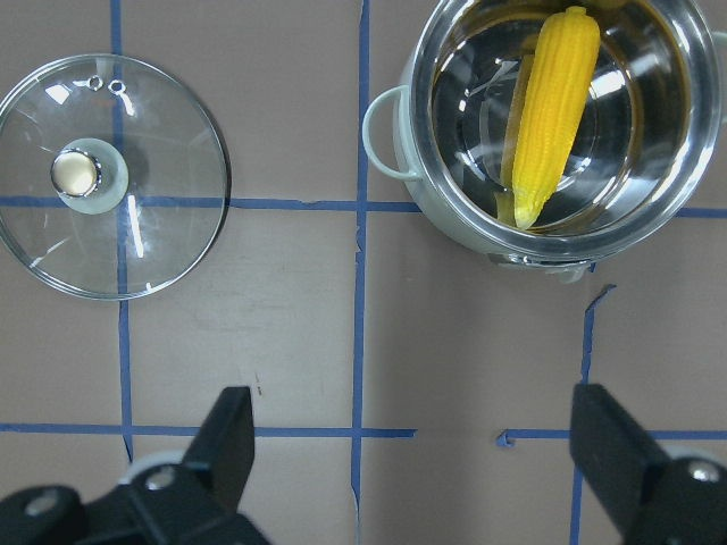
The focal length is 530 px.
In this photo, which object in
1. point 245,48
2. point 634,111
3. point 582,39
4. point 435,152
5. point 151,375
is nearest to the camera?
point 435,152

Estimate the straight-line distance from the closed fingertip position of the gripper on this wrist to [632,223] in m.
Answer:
0.327

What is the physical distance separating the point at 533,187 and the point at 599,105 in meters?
0.111

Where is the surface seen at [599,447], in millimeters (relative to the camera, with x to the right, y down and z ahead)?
(54, 43, 127)

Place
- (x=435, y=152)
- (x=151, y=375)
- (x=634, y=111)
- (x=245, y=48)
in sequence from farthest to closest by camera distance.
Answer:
1. (x=151, y=375)
2. (x=245, y=48)
3. (x=634, y=111)
4. (x=435, y=152)

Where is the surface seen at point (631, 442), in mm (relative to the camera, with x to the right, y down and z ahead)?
(55, 37, 113)

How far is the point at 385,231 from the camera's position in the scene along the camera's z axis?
53.8 centimetres

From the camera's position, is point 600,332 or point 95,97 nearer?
point 95,97

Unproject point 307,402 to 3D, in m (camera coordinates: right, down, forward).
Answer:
(-0.069, 0.138, 0.556)

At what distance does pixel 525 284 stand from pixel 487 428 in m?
0.159

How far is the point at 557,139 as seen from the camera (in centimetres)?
44.2

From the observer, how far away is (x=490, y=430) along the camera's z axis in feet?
1.854

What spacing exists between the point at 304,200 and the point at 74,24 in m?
0.276

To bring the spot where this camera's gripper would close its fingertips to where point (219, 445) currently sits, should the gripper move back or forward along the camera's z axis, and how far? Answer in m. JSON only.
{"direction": "back", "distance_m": 0.045}

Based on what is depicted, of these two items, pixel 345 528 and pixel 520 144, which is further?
pixel 345 528

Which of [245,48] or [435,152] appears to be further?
[245,48]

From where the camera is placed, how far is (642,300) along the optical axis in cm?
55.3

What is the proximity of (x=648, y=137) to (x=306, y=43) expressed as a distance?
324 mm

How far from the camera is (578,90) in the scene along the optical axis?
0.437m

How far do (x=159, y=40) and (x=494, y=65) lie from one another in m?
0.320

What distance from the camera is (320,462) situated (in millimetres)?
563

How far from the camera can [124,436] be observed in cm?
55.4

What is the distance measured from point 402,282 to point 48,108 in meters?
0.388

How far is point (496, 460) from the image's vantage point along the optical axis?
0.569 m

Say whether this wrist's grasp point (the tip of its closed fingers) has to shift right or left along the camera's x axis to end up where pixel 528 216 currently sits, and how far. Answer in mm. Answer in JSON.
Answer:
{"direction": "right", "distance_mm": 124}

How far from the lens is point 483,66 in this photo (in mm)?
482

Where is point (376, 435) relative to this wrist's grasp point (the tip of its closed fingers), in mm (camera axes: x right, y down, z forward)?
(-7, 136, 403)
